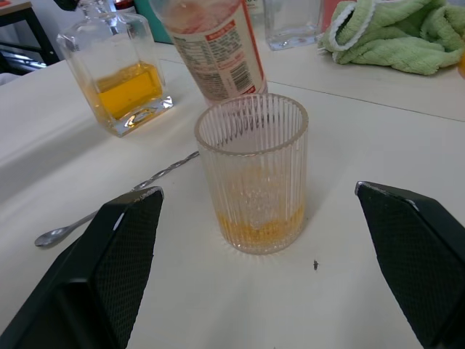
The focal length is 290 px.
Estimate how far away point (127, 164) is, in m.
0.31
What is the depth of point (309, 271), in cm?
19.3
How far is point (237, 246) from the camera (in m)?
0.21
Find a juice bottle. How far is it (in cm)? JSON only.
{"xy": [211, 32], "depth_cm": 19.9}
